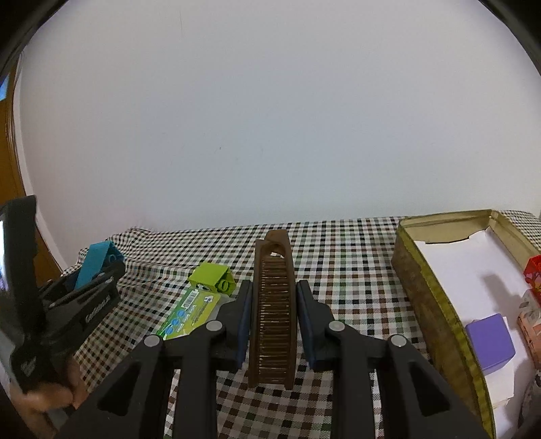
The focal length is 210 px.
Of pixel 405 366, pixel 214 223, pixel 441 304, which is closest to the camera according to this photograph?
pixel 405 366

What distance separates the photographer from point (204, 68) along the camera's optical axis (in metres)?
0.239

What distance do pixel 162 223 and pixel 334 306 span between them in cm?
38.7

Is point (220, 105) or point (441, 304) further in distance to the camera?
point (220, 105)

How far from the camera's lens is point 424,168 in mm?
249

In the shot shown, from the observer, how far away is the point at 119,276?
0.164 meters

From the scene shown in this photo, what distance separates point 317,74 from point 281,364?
0.313 metres

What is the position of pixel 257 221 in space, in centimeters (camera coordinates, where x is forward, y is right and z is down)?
(36.1, -2.4, -1.6)

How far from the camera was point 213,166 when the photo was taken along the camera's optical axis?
32.9 centimetres

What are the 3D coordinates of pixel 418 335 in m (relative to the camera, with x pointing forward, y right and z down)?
(0.130, 0.128, 0.091)

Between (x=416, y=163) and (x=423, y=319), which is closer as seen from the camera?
(x=423, y=319)

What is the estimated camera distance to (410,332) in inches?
5.34

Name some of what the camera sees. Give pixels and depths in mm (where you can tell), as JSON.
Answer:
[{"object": "green label", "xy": [189, 314], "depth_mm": 171}, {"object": "gold tin box", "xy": [429, 304], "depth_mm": 121}, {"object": "red brick", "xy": [534, 270]}, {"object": "purple block", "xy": [490, 341]}, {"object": "brown comb", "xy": [274, 310], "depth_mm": 100}, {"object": "lime toy brick", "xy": [212, 276], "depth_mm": 207}]

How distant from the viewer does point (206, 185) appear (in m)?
0.349

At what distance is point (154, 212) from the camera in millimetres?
407

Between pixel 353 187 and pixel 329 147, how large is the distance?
0.235 feet

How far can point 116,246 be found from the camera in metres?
0.387

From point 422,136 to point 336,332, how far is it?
30.9 centimetres
